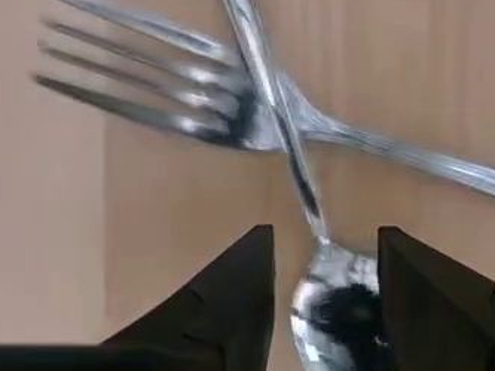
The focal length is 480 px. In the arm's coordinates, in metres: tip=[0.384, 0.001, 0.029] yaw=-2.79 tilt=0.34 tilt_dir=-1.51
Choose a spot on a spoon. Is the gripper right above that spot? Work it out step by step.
Spoon: at (335, 322)
Where the gripper would land: (316, 228)
Offset right in the image ≈ 0.005 m
Offset up in the image ≈ -0.025 m
Image right, in the arm's axes = (cos(yaw), sin(yaw)) = (cos(-2.79), sin(-2.79)) = (-0.939, -0.344)
Image up, in the arm's axes = (-sin(yaw), cos(yaw)) = (0.344, -0.939)
Move = offset right × image right + offset up × image up = 0.005 × (-0.939, -0.344) + (-0.025) × (0.344, -0.939) = (-0.013, 0.022) m
New position = tip + move = (0.384, 0.001) + (-0.013, 0.022) = (0.371, 0.023) m
Length of the move = √((-0.013)² + 0.022²) = 0.026 m
Lined up (within 0.02 m)? 0.026 ≥ 0.02, so no
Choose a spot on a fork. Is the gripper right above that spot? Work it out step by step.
Fork: at (436, 166)
Where the gripper would land: (316, 228)
Offset right in the image ≈ 0.034 m
Offset up in the image ≈ 0.017 m
Image right, in the arm's axes = (cos(yaw), sin(yaw)) = (cos(-2.79), sin(-2.79)) = (-0.939, -0.344)
Image up, in the arm's axes = (-sin(yaw), cos(yaw)) = (0.344, -0.939)
Move = offset right × image right + offset up × image up = 0.034 × (-0.939, -0.344) + 0.017 × (0.344, -0.939) = (-0.026, -0.028) m
New position = tip + move = (0.384, 0.001) + (-0.026, -0.028) = (0.358, -0.027) m
Length of the move = √((-0.026)² + (-0.028)²) = 0.038 m
Lined up (within 0.02 m)? 0.038 ≥ 0.02, so no
